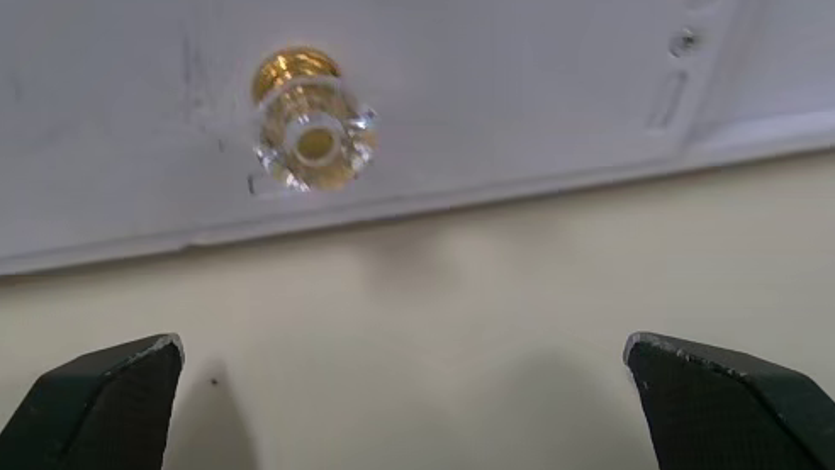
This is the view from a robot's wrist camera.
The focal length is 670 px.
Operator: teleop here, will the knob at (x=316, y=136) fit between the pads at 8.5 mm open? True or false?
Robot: false
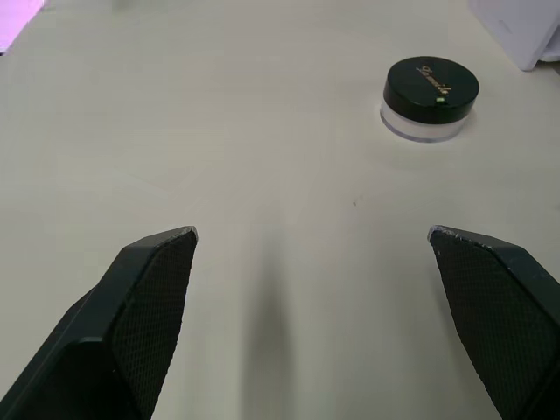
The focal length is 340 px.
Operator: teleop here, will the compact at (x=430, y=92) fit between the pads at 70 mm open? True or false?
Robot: true
